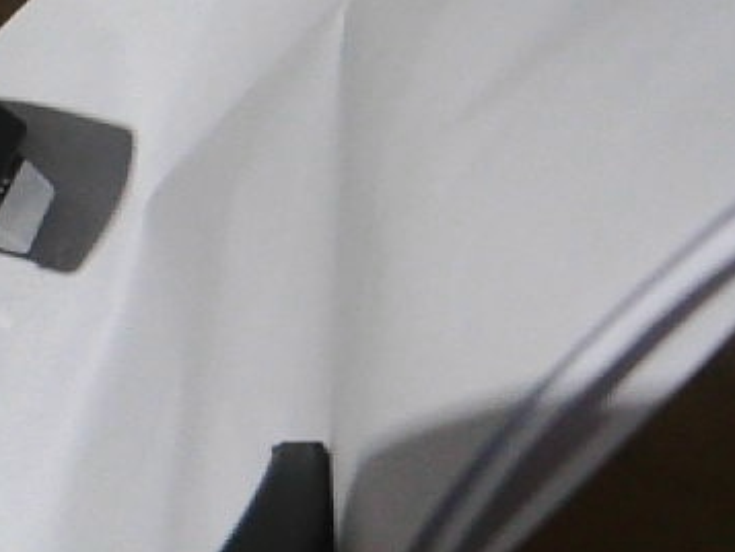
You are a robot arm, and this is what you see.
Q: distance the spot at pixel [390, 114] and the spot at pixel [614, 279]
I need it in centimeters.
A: The segment joining the spot at pixel [390, 114] and the spot at pixel [614, 279] has a length of 8.0 cm.
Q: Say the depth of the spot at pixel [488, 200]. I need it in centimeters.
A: Looking through the camera, the spot at pixel [488, 200] is about 13.8 cm away.
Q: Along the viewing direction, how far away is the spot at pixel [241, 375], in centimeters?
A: The camera is separated from the spot at pixel [241, 375] by 20.5 cm.
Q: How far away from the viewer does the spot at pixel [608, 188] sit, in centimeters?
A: The range from the camera to the spot at pixel [608, 188] is 11.7 cm.
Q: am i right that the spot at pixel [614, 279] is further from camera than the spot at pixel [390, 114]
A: No
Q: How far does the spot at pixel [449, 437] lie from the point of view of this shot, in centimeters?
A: The spot at pixel [449, 437] has a depth from the camera of 10.8 cm.
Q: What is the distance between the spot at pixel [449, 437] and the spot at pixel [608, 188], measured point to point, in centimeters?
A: The distance separating the spot at pixel [449, 437] and the spot at pixel [608, 188] is roughly 3.5 cm.
